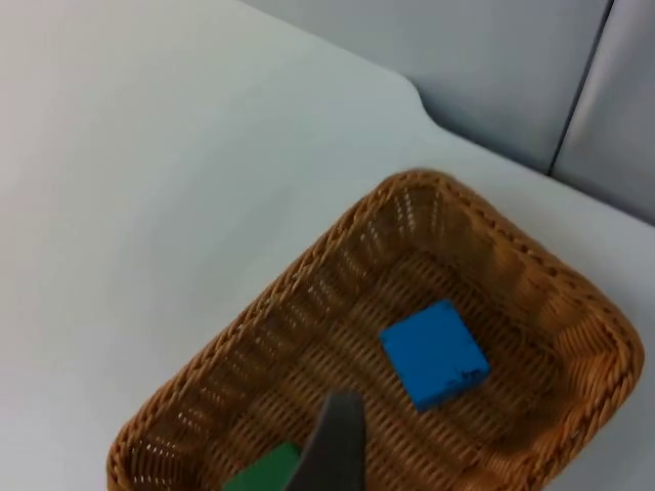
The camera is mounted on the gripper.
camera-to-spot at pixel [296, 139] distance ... 514 millimetres
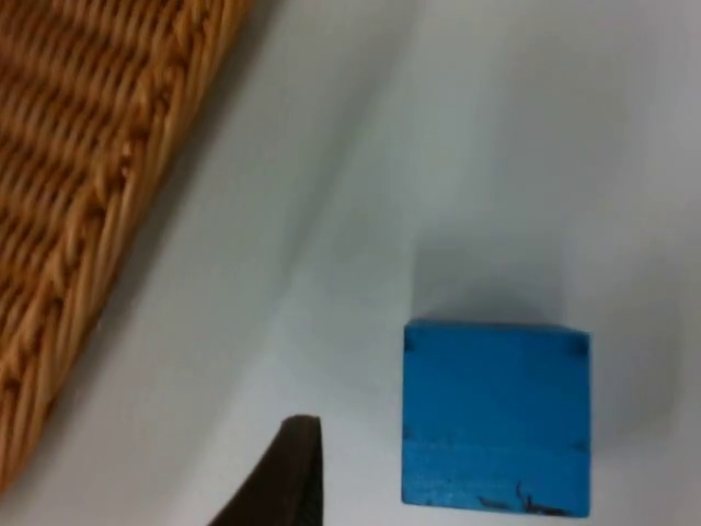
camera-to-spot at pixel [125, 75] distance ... 238 millimetres
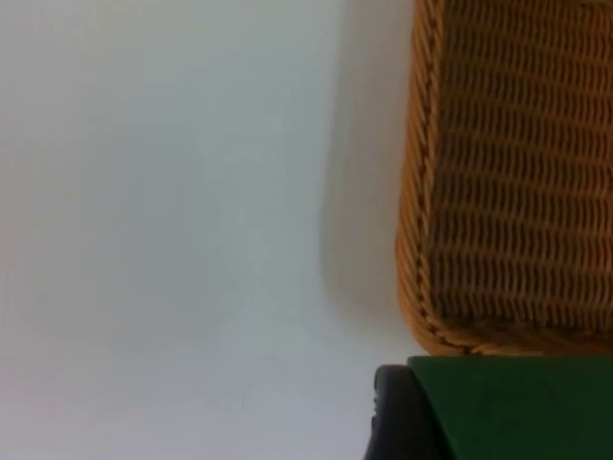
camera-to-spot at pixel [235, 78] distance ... 348 millimetres
